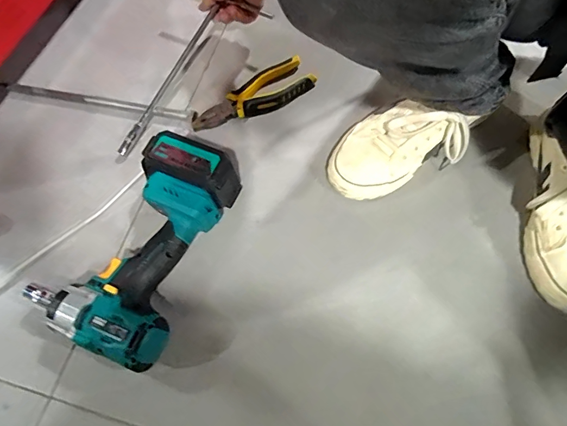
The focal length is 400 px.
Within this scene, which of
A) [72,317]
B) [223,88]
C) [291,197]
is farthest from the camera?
[223,88]

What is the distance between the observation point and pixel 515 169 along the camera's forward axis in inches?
20.18

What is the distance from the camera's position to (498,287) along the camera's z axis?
45.7 cm

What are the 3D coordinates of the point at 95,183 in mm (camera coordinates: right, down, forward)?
(-252, -39, 544)

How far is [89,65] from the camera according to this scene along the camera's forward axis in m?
0.635

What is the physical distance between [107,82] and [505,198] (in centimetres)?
58.7

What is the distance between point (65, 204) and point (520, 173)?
1.921 ft

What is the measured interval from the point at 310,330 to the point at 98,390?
235mm

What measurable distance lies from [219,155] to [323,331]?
231 millimetres

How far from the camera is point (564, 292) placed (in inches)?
16.51

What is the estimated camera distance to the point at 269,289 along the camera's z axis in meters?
0.483

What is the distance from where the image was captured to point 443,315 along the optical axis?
450 mm

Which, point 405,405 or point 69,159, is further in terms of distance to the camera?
point 69,159

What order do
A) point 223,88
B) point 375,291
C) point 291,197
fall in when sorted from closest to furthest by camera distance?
point 375,291 → point 291,197 → point 223,88

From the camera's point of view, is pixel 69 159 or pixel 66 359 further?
pixel 69 159

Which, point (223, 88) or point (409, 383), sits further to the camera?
point (223, 88)

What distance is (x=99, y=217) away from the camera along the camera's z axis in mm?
519

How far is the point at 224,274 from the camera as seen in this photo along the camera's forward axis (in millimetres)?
490

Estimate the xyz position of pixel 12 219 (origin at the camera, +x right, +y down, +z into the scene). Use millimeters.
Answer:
(-343, 7, 519)

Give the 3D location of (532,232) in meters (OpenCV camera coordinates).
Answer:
(0.281, 0.022, 0.453)

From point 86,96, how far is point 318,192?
0.376 m

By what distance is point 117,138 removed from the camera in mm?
569

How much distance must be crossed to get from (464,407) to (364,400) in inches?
3.92
